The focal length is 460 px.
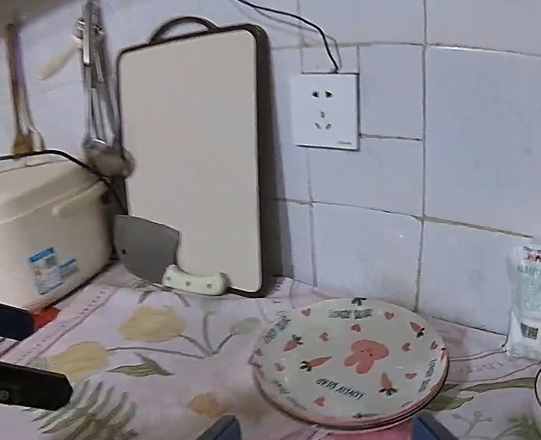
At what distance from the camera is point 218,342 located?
56.0 cm

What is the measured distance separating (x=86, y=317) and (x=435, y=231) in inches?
19.76

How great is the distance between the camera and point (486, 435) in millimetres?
369

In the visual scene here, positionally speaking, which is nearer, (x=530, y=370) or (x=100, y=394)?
(x=530, y=370)

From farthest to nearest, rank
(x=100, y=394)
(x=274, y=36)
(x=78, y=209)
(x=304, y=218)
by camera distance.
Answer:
(x=78, y=209), (x=304, y=218), (x=274, y=36), (x=100, y=394)

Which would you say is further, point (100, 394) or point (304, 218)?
point (304, 218)

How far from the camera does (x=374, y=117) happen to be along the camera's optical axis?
0.525m

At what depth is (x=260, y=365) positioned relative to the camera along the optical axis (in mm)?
459

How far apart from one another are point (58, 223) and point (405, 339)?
1.760 feet

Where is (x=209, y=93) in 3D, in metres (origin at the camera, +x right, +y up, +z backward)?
(-0.082, 0.171, -0.609)

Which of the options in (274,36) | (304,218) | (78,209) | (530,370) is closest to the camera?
(530,370)

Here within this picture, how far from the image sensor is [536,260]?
436mm

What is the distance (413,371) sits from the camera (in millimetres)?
445

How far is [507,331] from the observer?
1.679 feet

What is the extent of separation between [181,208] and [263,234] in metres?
0.142

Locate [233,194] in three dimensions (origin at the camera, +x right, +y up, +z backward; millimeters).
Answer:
(-50, 35, -625)

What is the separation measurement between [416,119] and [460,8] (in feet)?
0.451

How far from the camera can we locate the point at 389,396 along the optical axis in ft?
1.372

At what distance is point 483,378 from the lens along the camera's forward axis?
44.1 cm

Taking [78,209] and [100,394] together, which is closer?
[100,394]

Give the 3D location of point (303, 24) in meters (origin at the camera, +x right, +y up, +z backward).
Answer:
(0.033, 0.238, -0.529)

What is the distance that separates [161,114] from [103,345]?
1.099ft

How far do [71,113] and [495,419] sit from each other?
2.803ft
